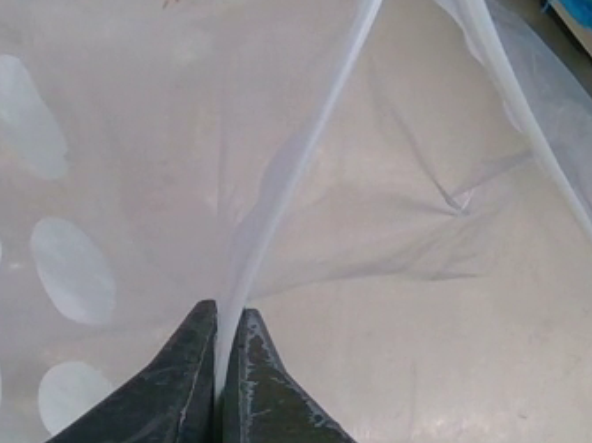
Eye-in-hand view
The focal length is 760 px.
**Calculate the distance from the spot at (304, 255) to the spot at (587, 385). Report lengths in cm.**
15.3cm

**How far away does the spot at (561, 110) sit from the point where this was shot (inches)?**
14.3in

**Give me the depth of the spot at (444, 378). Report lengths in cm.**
35.4cm

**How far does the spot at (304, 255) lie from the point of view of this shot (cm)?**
33.7cm

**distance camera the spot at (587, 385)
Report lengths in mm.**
371mm

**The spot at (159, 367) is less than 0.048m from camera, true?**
no

